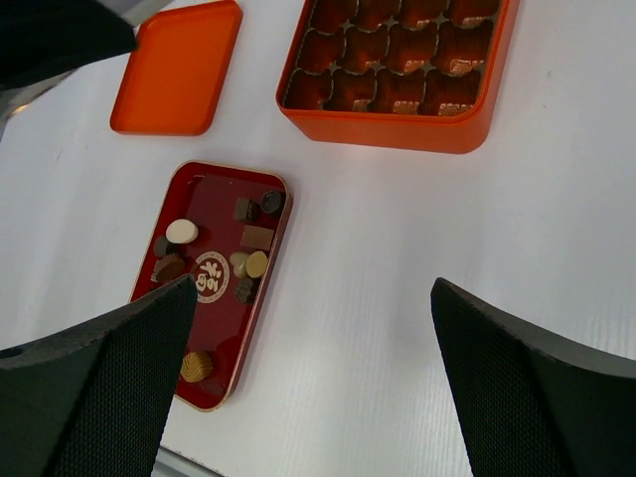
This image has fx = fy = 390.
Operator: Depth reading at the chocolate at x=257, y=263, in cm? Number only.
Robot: 37.3
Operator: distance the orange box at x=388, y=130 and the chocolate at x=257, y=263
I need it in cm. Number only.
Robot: 17.0
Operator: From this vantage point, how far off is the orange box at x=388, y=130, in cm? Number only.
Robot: 32.2
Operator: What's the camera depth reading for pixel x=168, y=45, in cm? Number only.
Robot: 53.8
